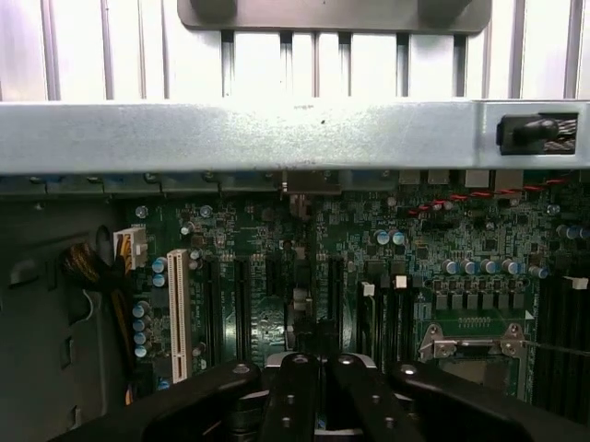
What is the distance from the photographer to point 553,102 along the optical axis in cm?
8.6

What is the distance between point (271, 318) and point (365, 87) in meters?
0.169

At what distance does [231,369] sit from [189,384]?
0.041ft

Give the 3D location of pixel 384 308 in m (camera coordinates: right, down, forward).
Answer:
(0.060, 0.056, 0.241)

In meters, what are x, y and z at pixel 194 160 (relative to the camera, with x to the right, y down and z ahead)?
(-0.023, -0.015, 0.085)

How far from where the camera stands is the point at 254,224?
0.237 m

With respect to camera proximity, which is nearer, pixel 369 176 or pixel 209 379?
pixel 209 379

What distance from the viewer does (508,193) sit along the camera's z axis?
0.702 ft

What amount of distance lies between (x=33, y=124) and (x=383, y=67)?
220mm

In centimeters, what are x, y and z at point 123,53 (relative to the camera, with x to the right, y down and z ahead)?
(-11.6, -11.6, 24.3)

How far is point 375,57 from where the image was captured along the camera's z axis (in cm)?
24.6

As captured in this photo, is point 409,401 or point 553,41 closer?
point 409,401

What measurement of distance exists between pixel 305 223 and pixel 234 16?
14.5 centimetres

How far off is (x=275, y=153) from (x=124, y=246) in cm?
15.7

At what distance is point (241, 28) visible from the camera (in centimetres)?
24.2

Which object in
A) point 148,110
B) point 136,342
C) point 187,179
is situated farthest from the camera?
point 136,342

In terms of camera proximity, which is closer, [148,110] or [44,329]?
[148,110]

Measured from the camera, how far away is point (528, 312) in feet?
0.806

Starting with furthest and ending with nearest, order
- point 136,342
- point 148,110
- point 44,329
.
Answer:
point 136,342
point 44,329
point 148,110

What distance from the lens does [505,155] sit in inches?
3.43

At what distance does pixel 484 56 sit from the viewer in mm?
247

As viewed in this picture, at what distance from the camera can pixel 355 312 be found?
0.243 m

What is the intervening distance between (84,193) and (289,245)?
0.433 ft
